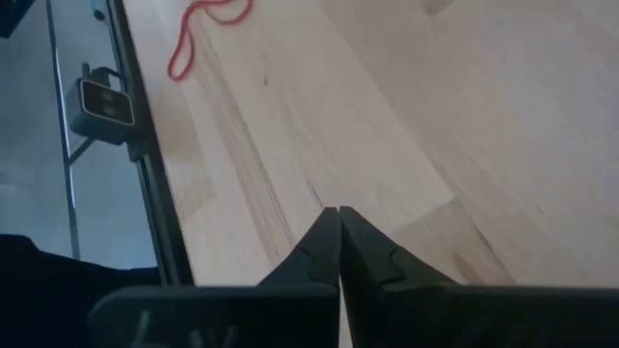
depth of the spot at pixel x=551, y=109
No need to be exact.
0.15 m

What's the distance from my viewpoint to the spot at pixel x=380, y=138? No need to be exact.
0.19 m

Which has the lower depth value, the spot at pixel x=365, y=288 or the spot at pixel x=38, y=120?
the spot at pixel x=365, y=288

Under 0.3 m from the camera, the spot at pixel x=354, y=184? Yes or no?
yes

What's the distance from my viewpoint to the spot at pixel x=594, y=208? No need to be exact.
0.13 m

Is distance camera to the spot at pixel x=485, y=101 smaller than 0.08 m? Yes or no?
no

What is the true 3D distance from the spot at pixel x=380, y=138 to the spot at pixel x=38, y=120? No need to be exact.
3.24 m

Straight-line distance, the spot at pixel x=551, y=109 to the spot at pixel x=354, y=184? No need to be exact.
0.10 m

